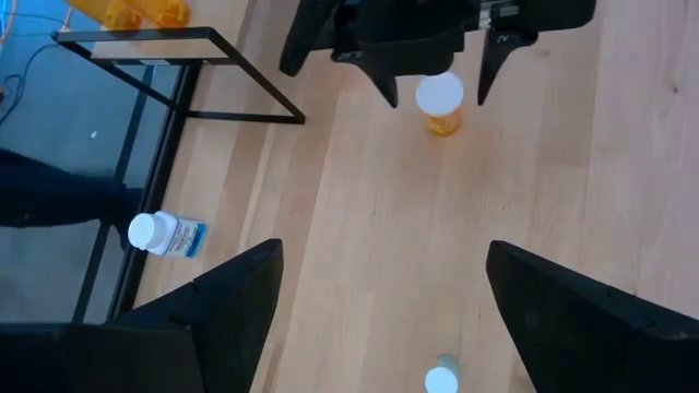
Work out how long the white-capped bottle at pixel 168,235 is.
a: 0.088 m
b: 0.046 m

a

The white cap at pixel 440,87 and the white-capped bottle at pixel 168,235: which of them is farther from the lens?
a: the white cap
b: the white-capped bottle

b

Before I do anything, I need to know how wide the white-capped bottle at pixel 168,235 is.
a: 0.049 m
b: 0.023 m

a

